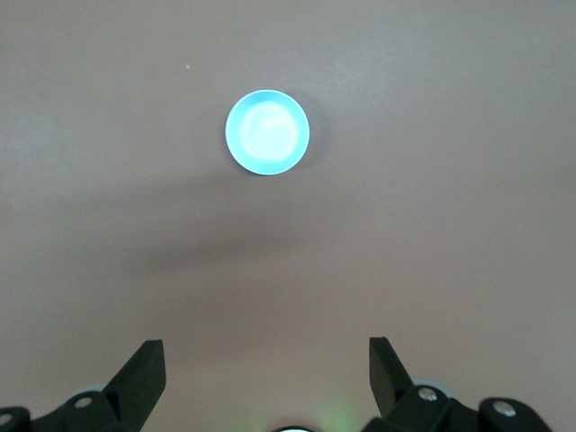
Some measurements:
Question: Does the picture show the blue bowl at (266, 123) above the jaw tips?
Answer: yes

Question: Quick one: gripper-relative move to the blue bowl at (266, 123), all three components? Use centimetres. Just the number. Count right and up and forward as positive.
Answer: -2.1, 15.9, 38.7

